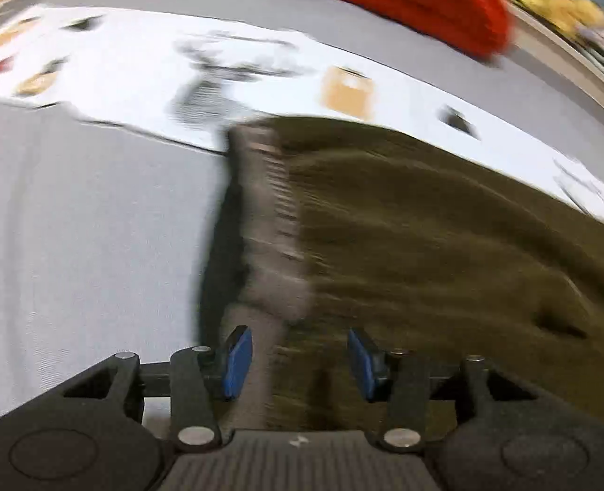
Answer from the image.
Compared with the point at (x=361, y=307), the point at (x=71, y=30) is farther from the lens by 17 cm.
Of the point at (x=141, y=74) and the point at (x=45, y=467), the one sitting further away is the point at (x=141, y=74).
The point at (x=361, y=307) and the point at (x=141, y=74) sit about 36 cm from each other.
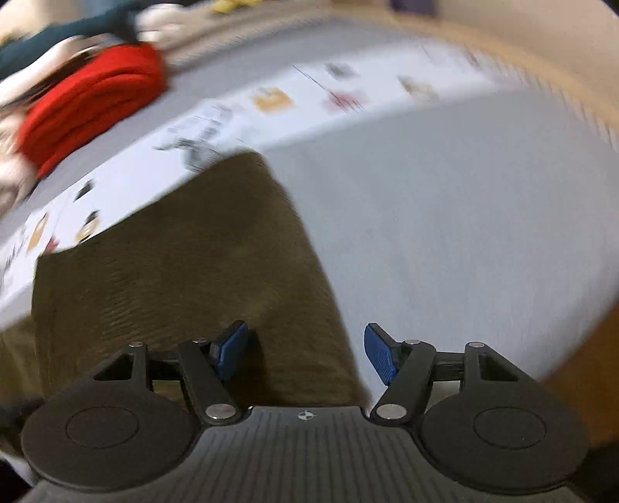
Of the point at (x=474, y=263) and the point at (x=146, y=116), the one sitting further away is the point at (x=146, y=116).
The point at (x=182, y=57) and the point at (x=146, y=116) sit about 70 cm from each other.
